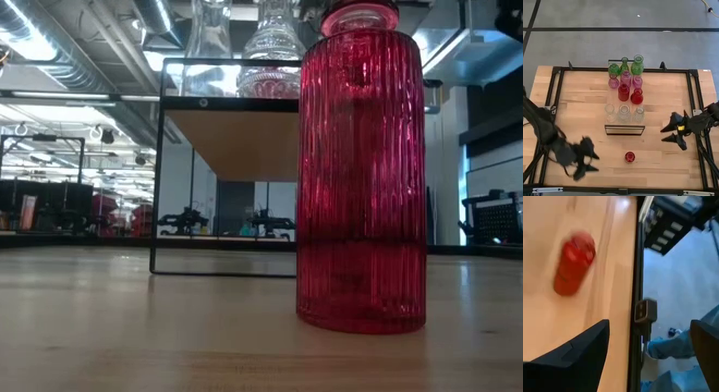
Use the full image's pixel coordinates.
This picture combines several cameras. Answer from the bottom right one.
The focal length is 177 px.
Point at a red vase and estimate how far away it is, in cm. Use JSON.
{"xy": [574, 263], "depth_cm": 25.9}
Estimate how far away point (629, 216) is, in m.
0.548
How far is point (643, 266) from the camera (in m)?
0.485
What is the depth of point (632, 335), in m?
0.378
